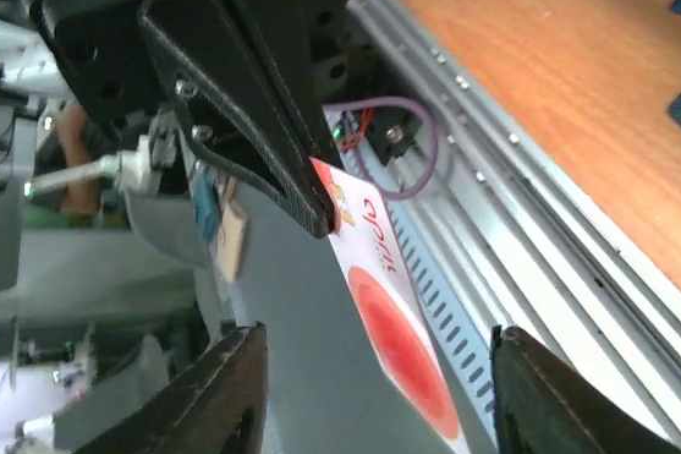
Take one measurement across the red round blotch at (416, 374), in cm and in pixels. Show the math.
Actual size ≈ 5.0 cm
Endpoints: (349, 270), (457, 437)
Size in the image = √((457 - 349)² + (437 - 270)²) = 199 px
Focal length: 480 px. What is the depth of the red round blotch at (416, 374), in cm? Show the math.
Depth = focal length · actual size / size in the image = 480 · 5.0 / 199 = 12.1 cm
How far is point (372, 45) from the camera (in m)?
0.46
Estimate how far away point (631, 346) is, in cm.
25.6
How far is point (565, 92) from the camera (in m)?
0.30
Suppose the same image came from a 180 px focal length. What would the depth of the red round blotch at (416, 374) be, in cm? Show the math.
Depth = focal length · actual size / size in the image = 180 · 5.0 / 199 = 4.5 cm
